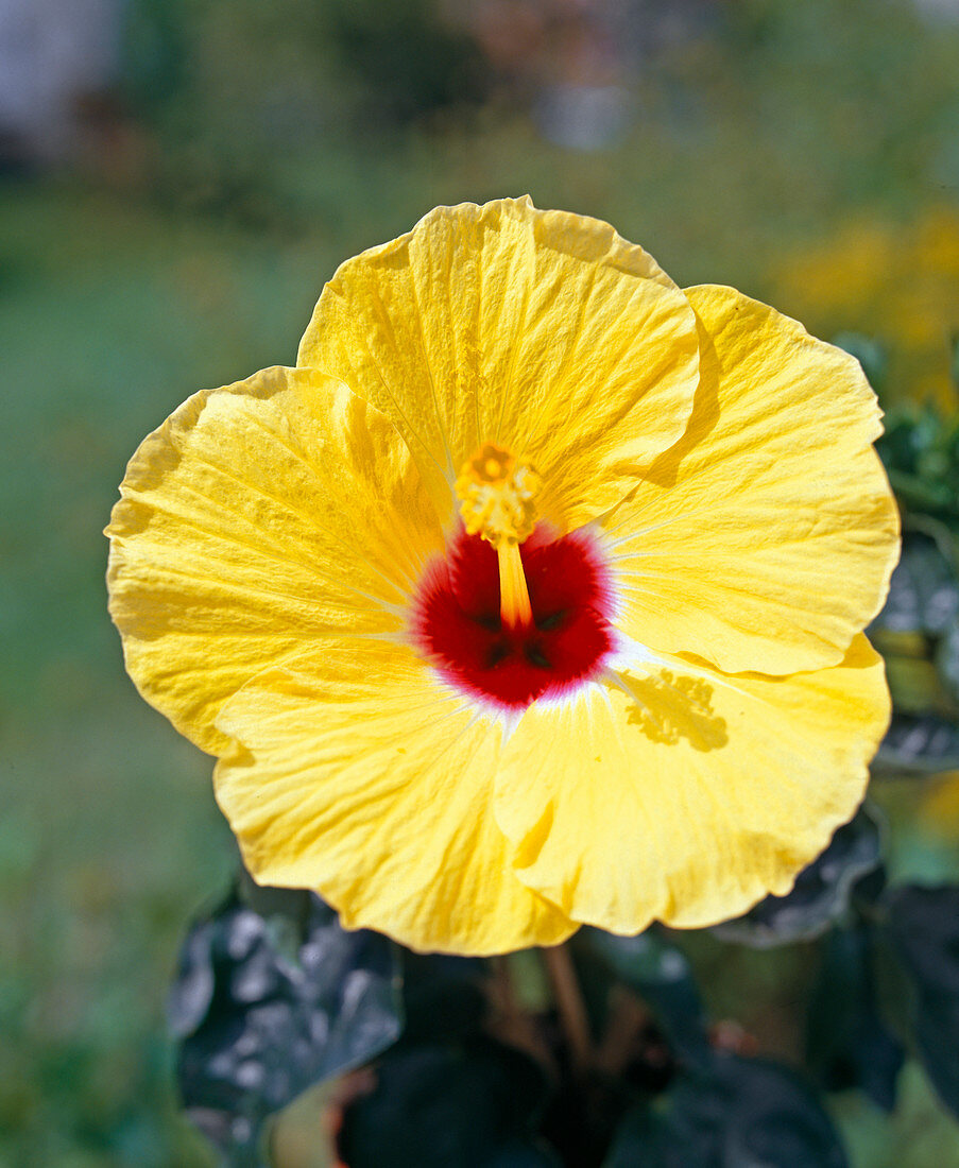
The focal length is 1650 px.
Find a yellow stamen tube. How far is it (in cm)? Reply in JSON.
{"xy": [502, 520], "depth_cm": 29.2}
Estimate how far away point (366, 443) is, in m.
0.286
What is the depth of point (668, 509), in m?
0.292
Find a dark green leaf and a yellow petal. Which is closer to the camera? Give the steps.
Dark green leaf: pixel (275, 1013), depth ~ 34.8 cm
Yellow petal: pixel (515, 346), depth ~ 28.9 cm
Depths: 28.9 < 34.8
Closer: yellow petal
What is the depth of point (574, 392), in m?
0.292
